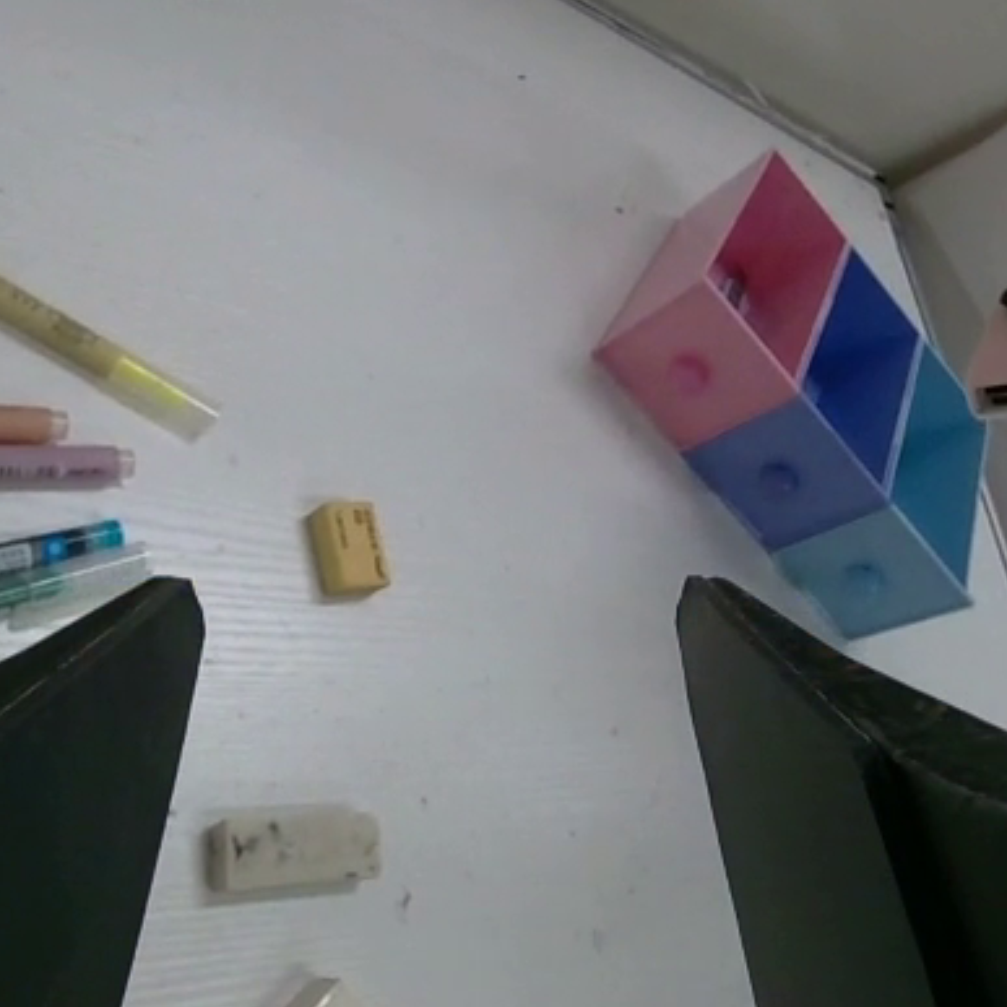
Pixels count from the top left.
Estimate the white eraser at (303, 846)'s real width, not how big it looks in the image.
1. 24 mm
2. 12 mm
1
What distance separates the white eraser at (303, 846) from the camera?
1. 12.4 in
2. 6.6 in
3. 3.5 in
1
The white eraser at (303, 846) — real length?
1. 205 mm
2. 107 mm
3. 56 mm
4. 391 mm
3
